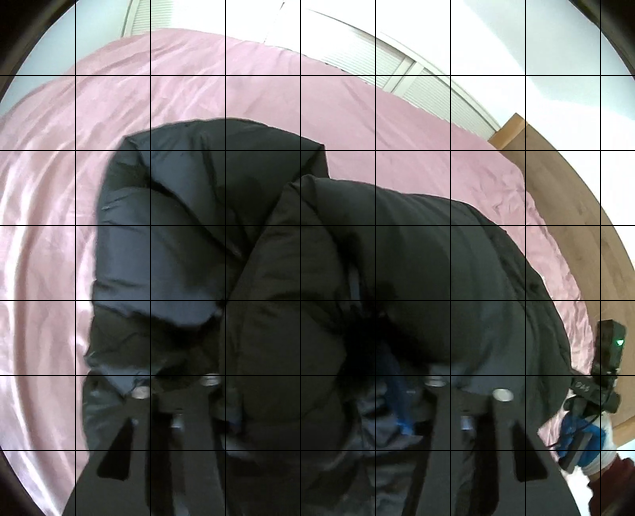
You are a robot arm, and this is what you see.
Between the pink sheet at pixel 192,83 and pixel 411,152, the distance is 51.2 cm.
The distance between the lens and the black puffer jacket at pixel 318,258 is 9.2 cm.
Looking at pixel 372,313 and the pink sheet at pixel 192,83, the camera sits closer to pixel 372,313.
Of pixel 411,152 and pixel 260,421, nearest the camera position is pixel 260,421.
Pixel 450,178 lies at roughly 56.9 cm from the camera.
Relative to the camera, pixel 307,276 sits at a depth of 8.8 cm.
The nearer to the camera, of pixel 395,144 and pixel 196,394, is pixel 196,394.
